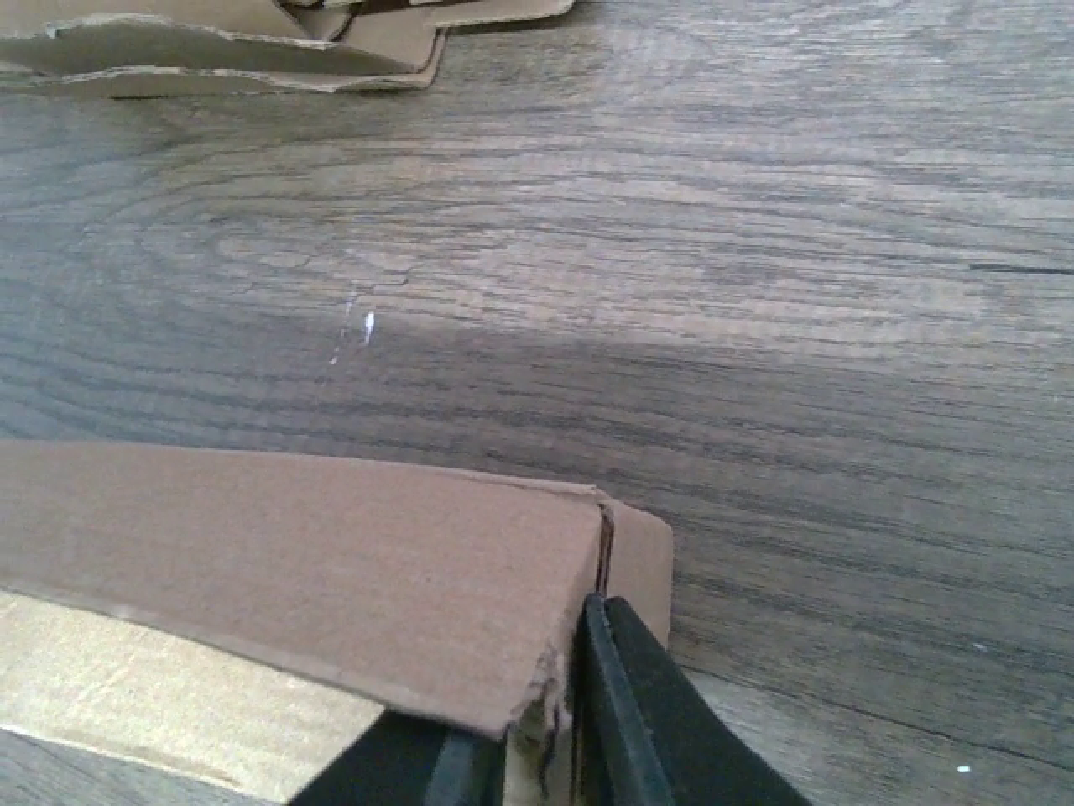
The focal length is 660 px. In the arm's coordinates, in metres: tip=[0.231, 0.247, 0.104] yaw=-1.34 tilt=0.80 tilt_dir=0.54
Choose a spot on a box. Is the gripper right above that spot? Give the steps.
Box: pixel (121, 49)
Where the gripper would land: (643, 628)
Error right in the image ≈ -0.166 m
Error up in the image ≈ 0.192 m
Image right, in the arm's axes = (cos(yaw), sin(yaw)) = (cos(-1.34), sin(-1.34)) = (0.229, -0.973)
Image up, in the arm's axes = (-sin(yaw), cos(yaw)) = (0.973, 0.229)
Move = error right · image right + error up · image up = -0.166 · (0.229, -0.973) + 0.192 · (0.973, 0.229) = (0.149, 0.205) m
New position = tip + move = (0.231, 0.247) + (0.149, 0.205) = (0.380, 0.452) m
Distance to move = √(0.149² + 0.205²) = 0.253 m
Lined up (within 0.02 m)? 0.253 ≥ 0.02, so no
